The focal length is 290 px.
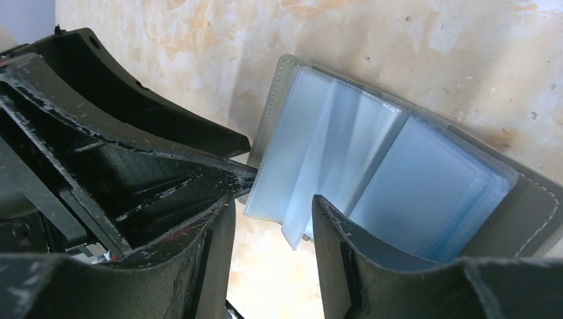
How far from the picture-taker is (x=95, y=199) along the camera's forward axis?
0.131 m

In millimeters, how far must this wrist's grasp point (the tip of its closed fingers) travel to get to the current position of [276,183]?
18

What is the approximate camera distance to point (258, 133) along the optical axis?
0.210 metres

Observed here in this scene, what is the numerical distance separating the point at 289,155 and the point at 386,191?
0.054 metres

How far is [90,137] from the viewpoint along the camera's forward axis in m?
0.122

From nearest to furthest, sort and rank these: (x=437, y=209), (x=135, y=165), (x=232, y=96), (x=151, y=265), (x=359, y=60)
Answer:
(x=151, y=265)
(x=437, y=209)
(x=135, y=165)
(x=359, y=60)
(x=232, y=96)

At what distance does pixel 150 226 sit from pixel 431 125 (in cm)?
15.0

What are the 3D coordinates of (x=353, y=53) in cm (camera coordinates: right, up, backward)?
(4.0, 6.1, -16.1)

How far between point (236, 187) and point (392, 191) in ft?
0.275

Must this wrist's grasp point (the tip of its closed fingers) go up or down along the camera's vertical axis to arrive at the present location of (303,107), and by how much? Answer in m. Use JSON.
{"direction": "up", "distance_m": 0.049}

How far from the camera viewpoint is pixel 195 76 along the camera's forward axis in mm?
249

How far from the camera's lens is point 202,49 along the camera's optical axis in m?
0.238

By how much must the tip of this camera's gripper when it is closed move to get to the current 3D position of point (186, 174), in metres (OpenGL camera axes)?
(-0.046, 0.014, -0.001)

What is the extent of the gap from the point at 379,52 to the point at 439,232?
9.5cm

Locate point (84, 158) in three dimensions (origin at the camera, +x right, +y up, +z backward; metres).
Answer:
(-0.089, 0.001, -0.128)

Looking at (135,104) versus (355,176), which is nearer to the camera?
(355,176)

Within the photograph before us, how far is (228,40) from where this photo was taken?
219 millimetres

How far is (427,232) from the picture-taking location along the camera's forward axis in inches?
4.69

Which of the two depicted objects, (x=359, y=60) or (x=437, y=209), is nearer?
(x=437, y=209)

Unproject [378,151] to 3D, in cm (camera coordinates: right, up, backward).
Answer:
(4.7, 0.5, -13.8)

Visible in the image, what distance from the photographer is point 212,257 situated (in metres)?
0.094

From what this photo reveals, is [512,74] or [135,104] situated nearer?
[512,74]

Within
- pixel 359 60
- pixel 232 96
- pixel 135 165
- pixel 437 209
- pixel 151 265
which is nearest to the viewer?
pixel 151 265

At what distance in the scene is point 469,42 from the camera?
128 mm

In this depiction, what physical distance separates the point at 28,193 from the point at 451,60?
0.200 m

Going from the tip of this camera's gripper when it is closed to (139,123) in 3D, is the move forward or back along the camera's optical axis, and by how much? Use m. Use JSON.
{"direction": "forward", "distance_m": 0.026}

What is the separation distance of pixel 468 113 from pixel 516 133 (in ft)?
0.066
